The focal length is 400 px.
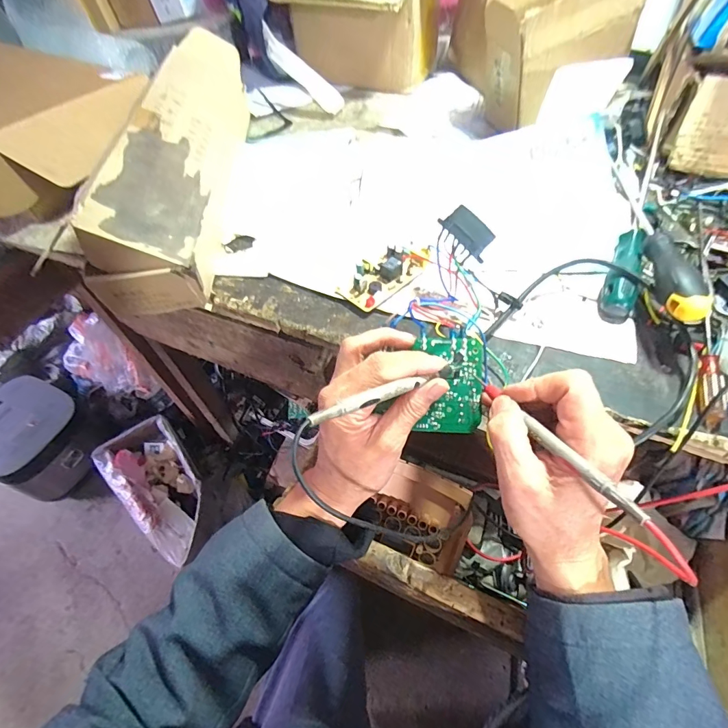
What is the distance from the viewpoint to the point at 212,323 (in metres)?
0.517

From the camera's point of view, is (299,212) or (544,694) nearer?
(544,694)

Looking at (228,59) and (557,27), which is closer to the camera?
(557,27)

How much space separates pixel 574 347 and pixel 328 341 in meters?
0.223

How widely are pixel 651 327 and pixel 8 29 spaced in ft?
3.894

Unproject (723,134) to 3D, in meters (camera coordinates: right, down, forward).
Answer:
(0.374, -0.239, 0.417)

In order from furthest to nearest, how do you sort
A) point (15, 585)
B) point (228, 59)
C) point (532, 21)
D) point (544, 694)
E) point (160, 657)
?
1. point (15, 585)
2. point (228, 59)
3. point (532, 21)
4. point (160, 657)
5. point (544, 694)

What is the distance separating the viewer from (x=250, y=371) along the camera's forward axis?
591 millimetres

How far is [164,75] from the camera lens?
1.655 feet

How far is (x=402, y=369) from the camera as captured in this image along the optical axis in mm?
286

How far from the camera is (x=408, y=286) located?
0.410 m

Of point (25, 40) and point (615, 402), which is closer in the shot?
point (615, 402)

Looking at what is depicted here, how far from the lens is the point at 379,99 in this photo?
2.135 feet

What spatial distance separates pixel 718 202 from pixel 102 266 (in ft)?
2.036

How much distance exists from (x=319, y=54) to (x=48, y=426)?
102.6 centimetres

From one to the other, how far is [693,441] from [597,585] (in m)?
0.138

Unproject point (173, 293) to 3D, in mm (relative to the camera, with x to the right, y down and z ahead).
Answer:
(-185, -68, 389)

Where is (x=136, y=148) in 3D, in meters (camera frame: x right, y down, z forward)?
(-0.233, -0.221, 0.411)

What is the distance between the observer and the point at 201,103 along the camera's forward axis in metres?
0.525

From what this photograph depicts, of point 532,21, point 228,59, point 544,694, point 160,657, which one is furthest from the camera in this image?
point 228,59

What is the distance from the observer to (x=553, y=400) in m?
0.256

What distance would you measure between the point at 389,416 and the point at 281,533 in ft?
0.406

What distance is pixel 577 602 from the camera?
249mm
